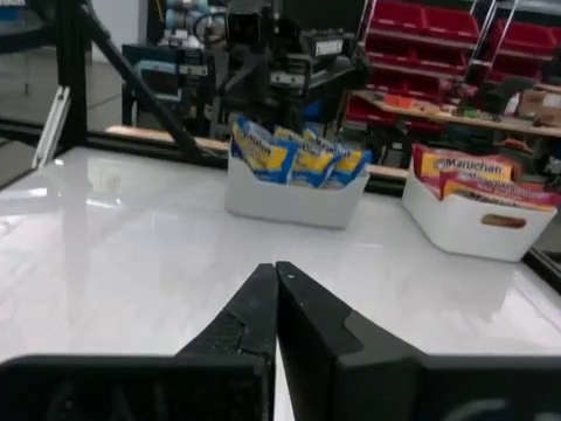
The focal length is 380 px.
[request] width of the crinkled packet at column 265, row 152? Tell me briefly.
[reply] In reality, the crinkled packet at column 265, row 152 is 2.1 inches wide.
